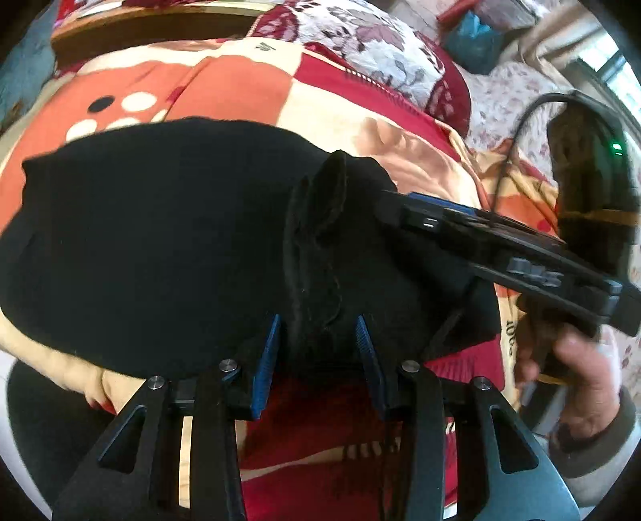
Q1. how far away is pixel (341, 297) from the camera in this shot
(Unit: centimeters) No need to be exact. Digits only.
A1. 13

Q2. I need to know which of pixel (147, 219) and pixel (246, 60) is farther from the camera.
A2. pixel (246, 60)

Q3. Camera distance of pixel (243, 461) (centimeters)? No need to be exact. Digits only.
A3. 10

Q4. Let me know the depth of pixel (245, 71). (Unit: centimeters) No need to be exact. Digits only.
A4. 19

Q5. Straight-line distance, pixel (147, 219) to pixel (245, 71) (centimeters)? No need to be exact. Digits only.
A5. 20

